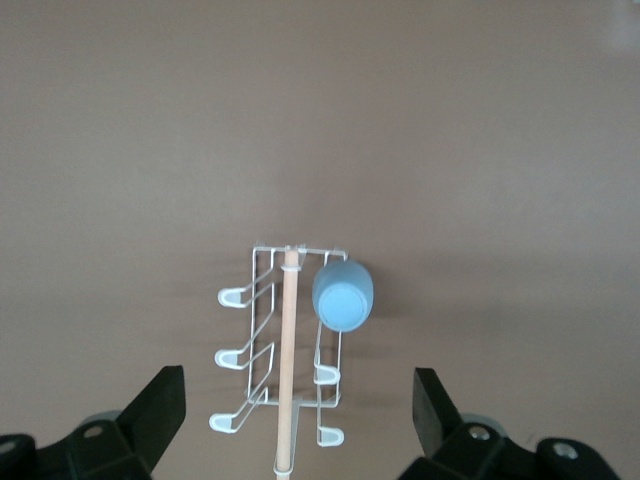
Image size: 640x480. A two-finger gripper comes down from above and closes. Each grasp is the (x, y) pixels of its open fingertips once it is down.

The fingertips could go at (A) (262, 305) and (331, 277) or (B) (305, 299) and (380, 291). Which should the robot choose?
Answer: B

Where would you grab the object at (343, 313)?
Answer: [[307, 305], [379, 287]]

